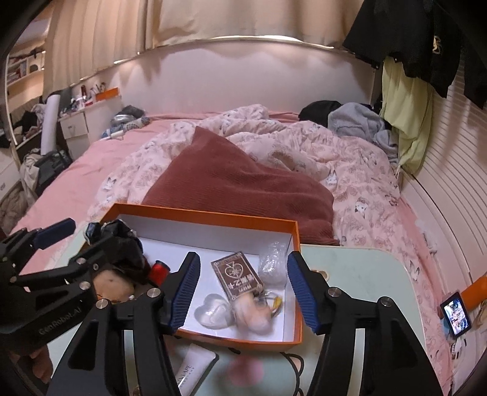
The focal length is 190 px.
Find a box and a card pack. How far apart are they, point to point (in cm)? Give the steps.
Box: pixel (213, 217), depth ≈ 20.4 cm
Card pack: pixel (237, 274), depth ≈ 19.3 cm
Difference across the image ≈ 6.7 cm
Depth difference = 20.4 - 19.3 = 1.1 cm
Distance = √(difference across the image² + depth difference²) = √(6.7² + 1.1²) = 6.8 cm
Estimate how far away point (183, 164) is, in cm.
31.8
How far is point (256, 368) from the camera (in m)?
0.130
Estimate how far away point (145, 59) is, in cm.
87.6
